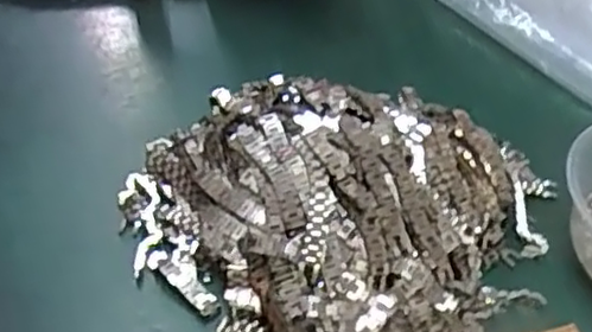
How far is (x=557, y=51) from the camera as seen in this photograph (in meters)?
0.595

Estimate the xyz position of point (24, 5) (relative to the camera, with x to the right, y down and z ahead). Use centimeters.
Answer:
(-20.0, -12.0, 59.4)

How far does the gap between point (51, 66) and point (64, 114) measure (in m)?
0.046

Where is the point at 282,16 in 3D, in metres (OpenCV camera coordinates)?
(-0.010, -0.121, 0.626)

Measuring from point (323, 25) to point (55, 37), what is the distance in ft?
0.669

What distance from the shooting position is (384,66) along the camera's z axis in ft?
2.076

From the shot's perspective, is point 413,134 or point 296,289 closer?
point 296,289

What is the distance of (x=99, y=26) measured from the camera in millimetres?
575

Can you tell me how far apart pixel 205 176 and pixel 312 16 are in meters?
0.229

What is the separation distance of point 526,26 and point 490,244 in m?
0.220

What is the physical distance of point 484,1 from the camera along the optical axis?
611 millimetres

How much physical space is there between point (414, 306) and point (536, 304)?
0.285 ft

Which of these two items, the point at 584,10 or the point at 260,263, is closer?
the point at 260,263

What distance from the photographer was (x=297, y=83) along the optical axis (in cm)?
48.5

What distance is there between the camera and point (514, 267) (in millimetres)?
467

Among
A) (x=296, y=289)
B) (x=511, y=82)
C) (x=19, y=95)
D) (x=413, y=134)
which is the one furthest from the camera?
(x=511, y=82)

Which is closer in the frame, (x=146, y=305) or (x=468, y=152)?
(x=146, y=305)

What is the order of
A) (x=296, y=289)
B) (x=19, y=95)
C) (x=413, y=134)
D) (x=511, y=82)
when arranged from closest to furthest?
(x=296, y=289)
(x=413, y=134)
(x=19, y=95)
(x=511, y=82)

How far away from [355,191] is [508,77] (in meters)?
0.243

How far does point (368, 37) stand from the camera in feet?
2.078

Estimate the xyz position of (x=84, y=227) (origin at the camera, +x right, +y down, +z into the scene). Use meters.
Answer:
(-0.117, 0.034, 0.451)

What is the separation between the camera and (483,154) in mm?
469

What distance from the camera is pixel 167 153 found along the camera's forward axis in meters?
0.480
